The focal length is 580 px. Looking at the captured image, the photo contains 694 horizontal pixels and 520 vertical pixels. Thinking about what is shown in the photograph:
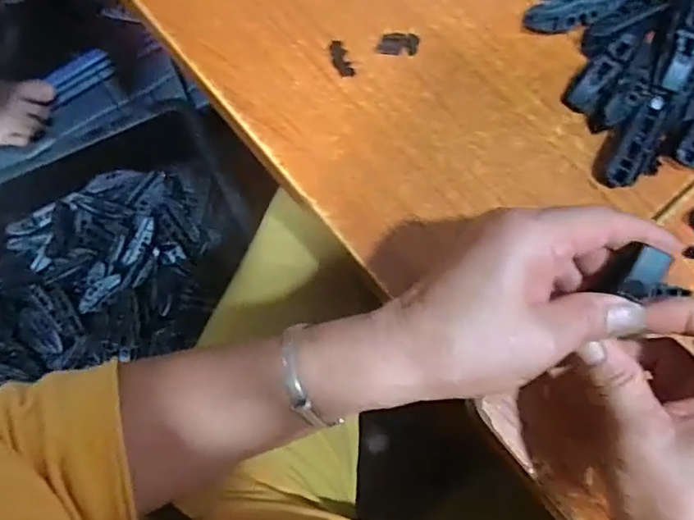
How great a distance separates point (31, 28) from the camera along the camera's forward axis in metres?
0.939

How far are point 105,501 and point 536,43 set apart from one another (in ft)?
1.312

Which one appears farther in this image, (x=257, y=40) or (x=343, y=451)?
(x=343, y=451)

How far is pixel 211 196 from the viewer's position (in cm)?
78.9

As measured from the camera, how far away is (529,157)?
1.302 feet

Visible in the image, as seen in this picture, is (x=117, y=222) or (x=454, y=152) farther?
(x=117, y=222)

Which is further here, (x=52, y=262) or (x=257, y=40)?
(x=52, y=262)

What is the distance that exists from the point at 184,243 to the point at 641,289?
1.983ft

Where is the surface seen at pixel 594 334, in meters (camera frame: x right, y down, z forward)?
(0.112, 0.034, 0.263)

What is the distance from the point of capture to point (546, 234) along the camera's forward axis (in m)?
0.247

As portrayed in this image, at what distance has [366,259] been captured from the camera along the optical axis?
0.369 metres

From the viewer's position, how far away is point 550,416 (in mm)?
349

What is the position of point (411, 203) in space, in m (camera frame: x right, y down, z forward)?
(0.043, -0.037, 0.385)

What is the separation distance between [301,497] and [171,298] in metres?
0.398

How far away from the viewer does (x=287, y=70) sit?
1.352ft

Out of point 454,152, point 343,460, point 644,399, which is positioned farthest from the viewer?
point 343,460

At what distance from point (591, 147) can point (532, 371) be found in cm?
22.1

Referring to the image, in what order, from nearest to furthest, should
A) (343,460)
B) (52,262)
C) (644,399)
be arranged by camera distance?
(644,399)
(343,460)
(52,262)

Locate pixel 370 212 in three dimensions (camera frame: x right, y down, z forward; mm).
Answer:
(15, -31, 383)

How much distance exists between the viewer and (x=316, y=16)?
42.6cm

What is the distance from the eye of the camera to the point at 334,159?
15.48 inches

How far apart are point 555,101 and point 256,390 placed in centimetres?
29.7
